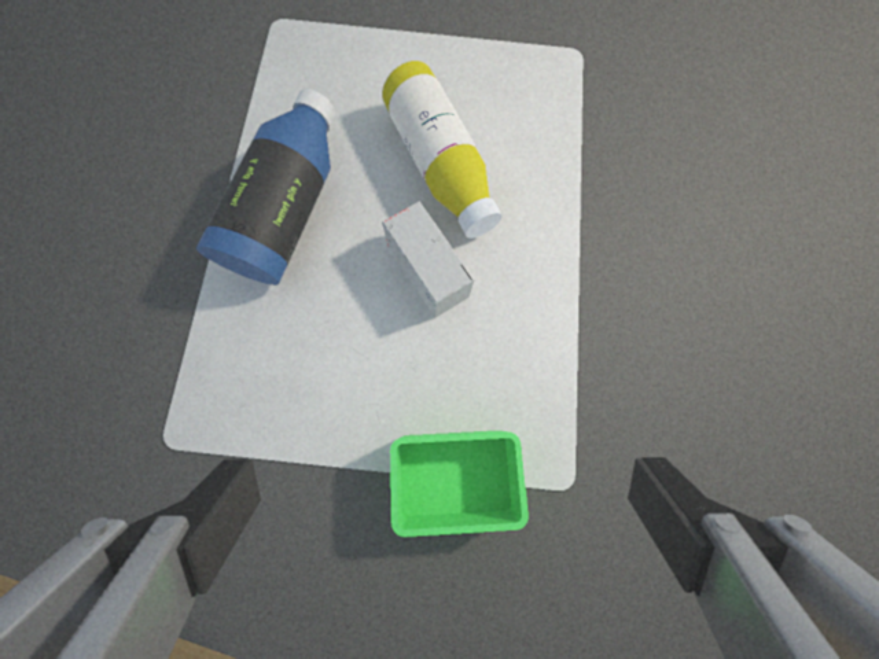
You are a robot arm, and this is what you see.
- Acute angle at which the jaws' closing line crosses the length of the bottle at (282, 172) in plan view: 72 deg
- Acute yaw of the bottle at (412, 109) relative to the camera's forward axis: 31 deg
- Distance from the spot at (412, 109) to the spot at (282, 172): 4.2 in
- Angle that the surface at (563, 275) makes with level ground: 0 deg
